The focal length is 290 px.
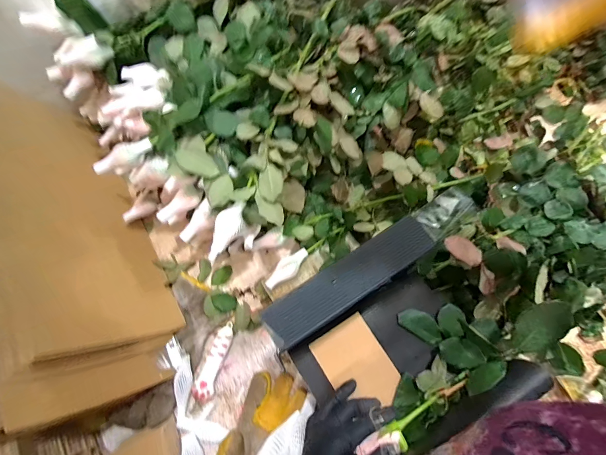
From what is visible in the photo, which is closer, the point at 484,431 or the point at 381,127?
the point at 484,431

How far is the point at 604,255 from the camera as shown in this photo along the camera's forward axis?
0.396 metres

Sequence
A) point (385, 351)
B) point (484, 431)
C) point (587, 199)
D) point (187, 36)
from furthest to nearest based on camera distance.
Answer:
1. point (187, 36)
2. point (587, 199)
3. point (385, 351)
4. point (484, 431)

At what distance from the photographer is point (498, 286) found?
1.271ft

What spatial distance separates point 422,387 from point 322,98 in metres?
0.429

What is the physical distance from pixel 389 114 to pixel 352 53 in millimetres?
127

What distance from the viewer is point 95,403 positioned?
38.6cm

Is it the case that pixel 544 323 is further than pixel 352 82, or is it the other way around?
pixel 352 82

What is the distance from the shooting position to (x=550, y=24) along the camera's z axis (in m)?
0.127

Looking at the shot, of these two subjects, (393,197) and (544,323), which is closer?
(544,323)

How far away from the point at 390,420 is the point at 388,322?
4.47 inches

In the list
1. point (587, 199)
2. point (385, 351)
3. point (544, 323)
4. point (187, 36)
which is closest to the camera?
point (544, 323)

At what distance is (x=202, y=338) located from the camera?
0.492 metres

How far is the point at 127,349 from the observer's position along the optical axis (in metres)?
0.448

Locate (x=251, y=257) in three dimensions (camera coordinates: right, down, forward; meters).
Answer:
(-0.099, 0.057, 0.554)

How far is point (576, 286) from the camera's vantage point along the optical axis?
392mm

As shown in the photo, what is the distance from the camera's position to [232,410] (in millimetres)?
458

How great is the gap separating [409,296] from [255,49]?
46.3 centimetres

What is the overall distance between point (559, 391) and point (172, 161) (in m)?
0.686

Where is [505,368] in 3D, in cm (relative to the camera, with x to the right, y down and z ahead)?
(21.4, 14.9, 30.6)

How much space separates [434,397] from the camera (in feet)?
1.112

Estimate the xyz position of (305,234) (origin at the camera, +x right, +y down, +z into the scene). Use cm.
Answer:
(0.5, 1.1, 49.1)

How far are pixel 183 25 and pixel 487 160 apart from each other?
2.103 ft
